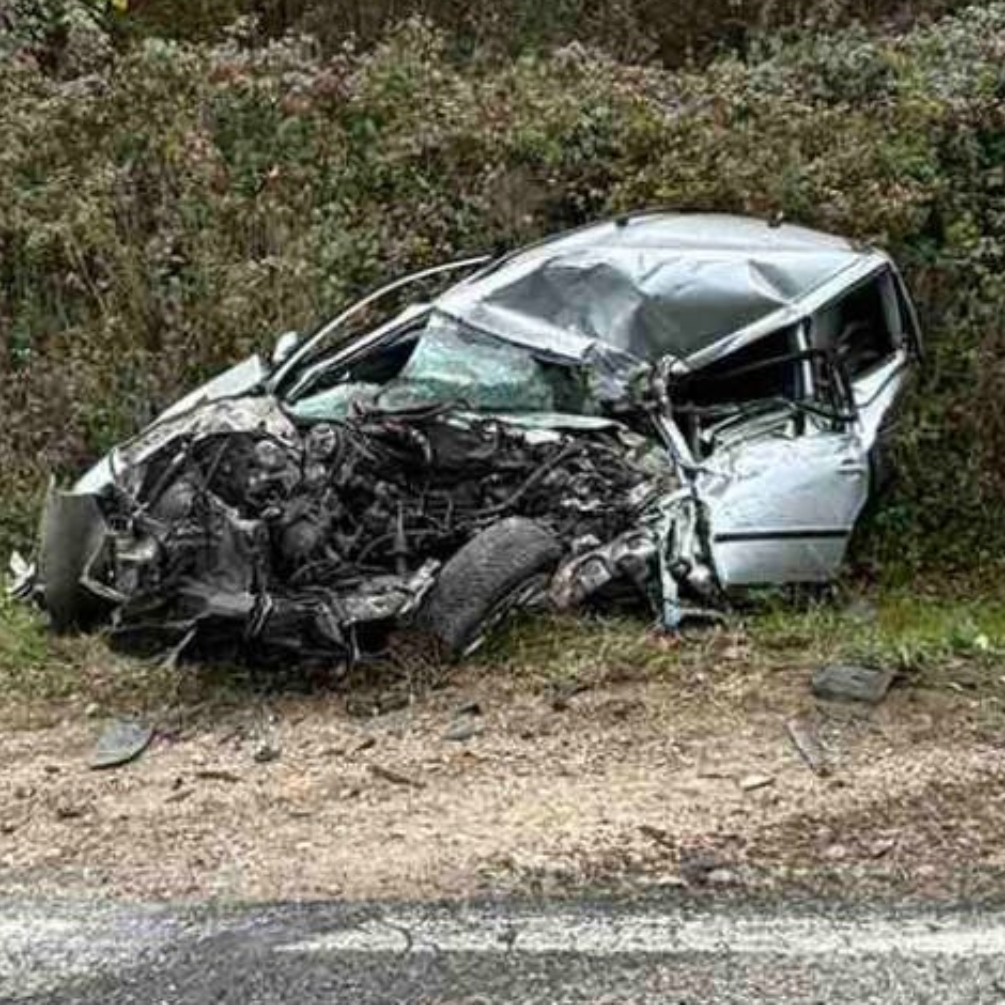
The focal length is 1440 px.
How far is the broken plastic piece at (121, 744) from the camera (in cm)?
478.3
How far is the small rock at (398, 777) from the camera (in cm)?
433.2
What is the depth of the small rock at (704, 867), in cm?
358.2
